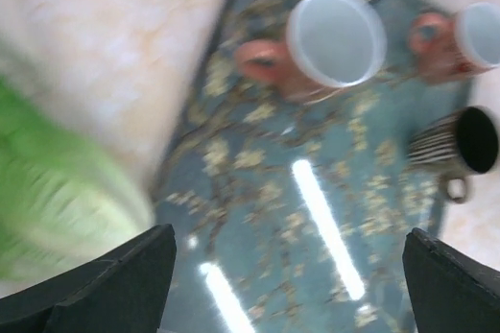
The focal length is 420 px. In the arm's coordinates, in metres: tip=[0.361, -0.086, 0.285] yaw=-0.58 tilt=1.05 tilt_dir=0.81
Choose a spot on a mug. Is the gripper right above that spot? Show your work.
Mug: at (455, 149)
Spot straight below the gripper: (202, 246)
Offset right in the image ≈ 0.219 m
Offset up in the image ≈ 0.091 m
Image right, in the arm's axes = (cos(yaw), sin(yaw)) = (cos(-0.58), sin(-0.58)) = (0.836, -0.548)
Image up, in the arm's axes = (-sin(yaw), cos(yaw)) = (0.548, 0.836)
Move = offset right · image right + offset up · image up = 0.219 · (0.836, -0.548) + 0.091 · (0.548, 0.836) = (0.233, -0.044) m
New position = tip + move = (0.361, -0.086) + (0.233, -0.044) = (0.594, -0.130) m
Length of the move = √(0.233² + (-0.044)²) = 0.237 m
Lined up (within 0.02 m)? 0.237 ≥ 0.02, so no
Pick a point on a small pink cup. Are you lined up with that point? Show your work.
Small pink cup: at (468, 48)
Spot straight below the gripper: (202, 246)
Offset right in the image ≈ 0.236 m
Offset up in the image ≈ 0.191 m
Image right, in the arm's axes = (cos(yaw), sin(yaw)) = (cos(-0.58), sin(-0.58)) = (0.836, -0.548)
Image up, in the arm's axes = (-sin(yaw), cos(yaw)) = (0.548, 0.836)
Move = offset right · image right + offset up · image up = 0.236 · (0.836, -0.548) + 0.191 · (0.548, 0.836) = (0.302, 0.030) m
New position = tip + move = (0.361, -0.086) + (0.302, 0.030) = (0.663, -0.056) m
Length of the move = √(0.302² + 0.030²) = 0.303 m
Lined up (within 0.02 m)? 0.303 ≥ 0.02, so no
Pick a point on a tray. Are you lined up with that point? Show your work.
Tray: at (291, 197)
Spot straight below the gripper: (202, 246)
Offset right in the image ≈ 0.088 m
Offset up in the image ≈ 0.050 m
Image right, in the arm's axes = (cos(yaw), sin(yaw)) = (cos(-0.58), sin(-0.58)) = (0.836, -0.548)
Image up, in the arm's axes = (-sin(yaw), cos(yaw)) = (0.548, 0.836)
Move = offset right · image right + offset up · image up = 0.088 · (0.836, -0.548) + 0.050 · (0.548, 0.836) = (0.101, -0.006) m
New position = tip + move = (0.361, -0.086) + (0.101, -0.006) = (0.462, -0.092) m
Length of the move = √(0.101² + (-0.006)²) = 0.101 m
Lined up (within 0.02 m)? 0.101 ≥ 0.02, so no
